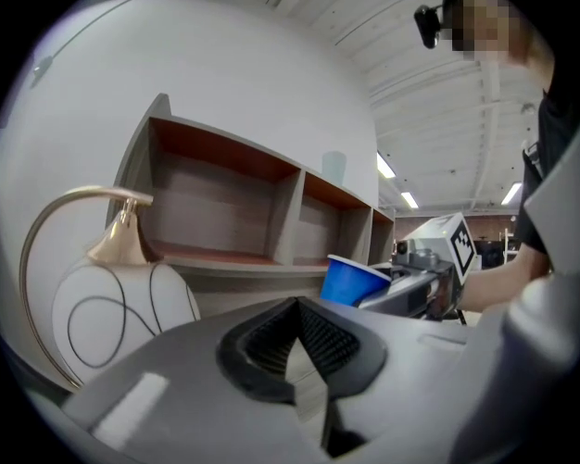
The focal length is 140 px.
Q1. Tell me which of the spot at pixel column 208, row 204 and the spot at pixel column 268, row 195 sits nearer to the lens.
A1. That's the spot at pixel column 208, row 204.

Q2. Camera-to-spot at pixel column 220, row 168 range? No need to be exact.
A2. The depth is 312 mm.

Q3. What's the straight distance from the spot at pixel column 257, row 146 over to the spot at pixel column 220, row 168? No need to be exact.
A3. Roughly 140 mm.

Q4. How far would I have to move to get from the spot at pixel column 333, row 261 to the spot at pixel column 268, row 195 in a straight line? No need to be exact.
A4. approx 297 mm

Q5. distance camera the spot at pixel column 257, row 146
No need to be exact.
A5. Estimated at 228 mm.

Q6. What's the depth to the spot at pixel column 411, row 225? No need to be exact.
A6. That's 3955 mm.

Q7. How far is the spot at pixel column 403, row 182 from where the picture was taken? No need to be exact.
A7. 2808 mm.

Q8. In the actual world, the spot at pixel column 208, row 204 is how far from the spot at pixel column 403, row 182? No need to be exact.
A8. roughly 4086 mm

